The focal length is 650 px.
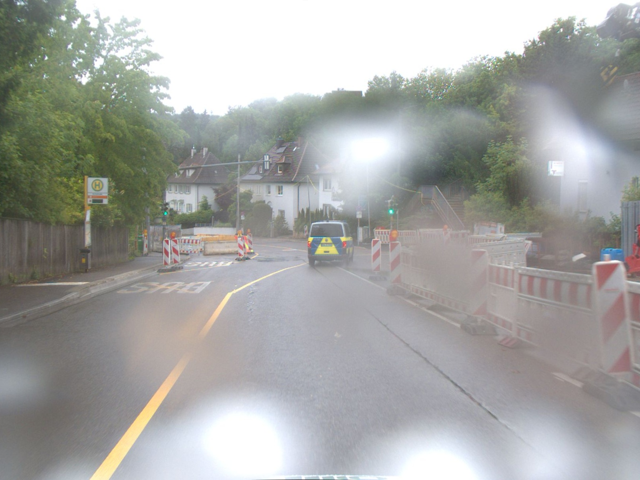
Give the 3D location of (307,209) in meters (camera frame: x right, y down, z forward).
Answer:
(-1.32, -2.99, 66.79)

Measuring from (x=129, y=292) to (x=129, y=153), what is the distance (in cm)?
1602

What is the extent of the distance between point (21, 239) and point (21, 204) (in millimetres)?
1485

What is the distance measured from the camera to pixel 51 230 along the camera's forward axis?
67.2 feet

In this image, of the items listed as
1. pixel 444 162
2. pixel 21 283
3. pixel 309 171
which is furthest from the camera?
pixel 309 171

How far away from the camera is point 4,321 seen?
11.0 meters

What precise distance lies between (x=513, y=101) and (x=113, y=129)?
27714 millimetres

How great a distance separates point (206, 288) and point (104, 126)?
12.7m

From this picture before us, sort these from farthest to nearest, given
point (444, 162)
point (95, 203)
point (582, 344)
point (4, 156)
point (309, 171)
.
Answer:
point (309, 171) > point (444, 162) > point (95, 203) > point (4, 156) > point (582, 344)

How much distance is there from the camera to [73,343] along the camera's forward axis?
30.5ft

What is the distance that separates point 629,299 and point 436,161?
1742 inches

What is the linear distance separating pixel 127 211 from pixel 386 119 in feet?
98.5

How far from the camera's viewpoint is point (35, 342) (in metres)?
9.10

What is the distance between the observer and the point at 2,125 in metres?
12.4

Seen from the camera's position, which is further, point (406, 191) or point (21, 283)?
point (406, 191)

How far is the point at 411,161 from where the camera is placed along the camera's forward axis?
5306 cm

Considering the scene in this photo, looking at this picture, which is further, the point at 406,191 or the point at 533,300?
the point at 406,191

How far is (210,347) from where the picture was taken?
28.9ft

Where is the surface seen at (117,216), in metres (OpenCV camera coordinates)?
(-8.95, -1.01, 28.22)

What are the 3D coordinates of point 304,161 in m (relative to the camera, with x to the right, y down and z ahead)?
(-1.87, -9.15, 78.47)

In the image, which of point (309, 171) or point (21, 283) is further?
point (309, 171)

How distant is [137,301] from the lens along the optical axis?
48.3ft

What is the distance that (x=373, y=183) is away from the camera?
178 feet
